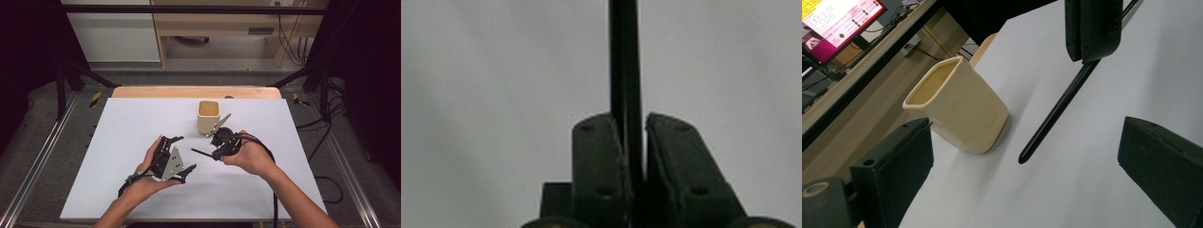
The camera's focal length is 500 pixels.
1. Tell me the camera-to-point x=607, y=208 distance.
~7.6 cm
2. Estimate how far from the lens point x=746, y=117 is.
~20.4 cm
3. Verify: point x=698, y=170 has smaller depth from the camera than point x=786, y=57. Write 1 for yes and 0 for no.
1
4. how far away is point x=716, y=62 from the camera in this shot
~20.8 cm
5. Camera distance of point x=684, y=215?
~7.6 cm
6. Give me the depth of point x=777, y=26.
~21.0 cm
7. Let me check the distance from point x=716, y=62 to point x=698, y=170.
~13.0 cm
